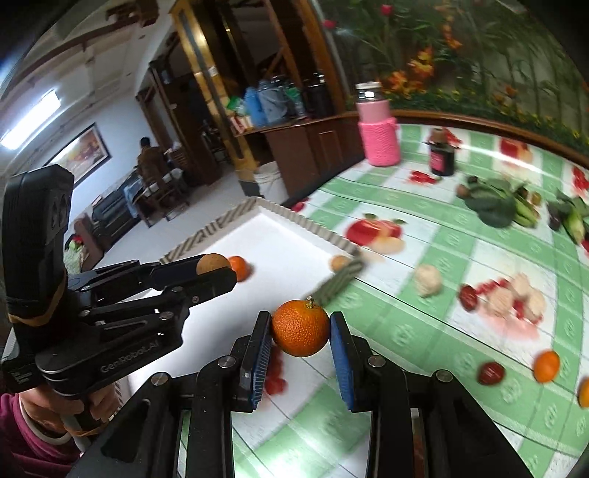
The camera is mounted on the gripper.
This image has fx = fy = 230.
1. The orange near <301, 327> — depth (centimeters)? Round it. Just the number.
11
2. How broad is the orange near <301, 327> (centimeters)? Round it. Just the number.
3
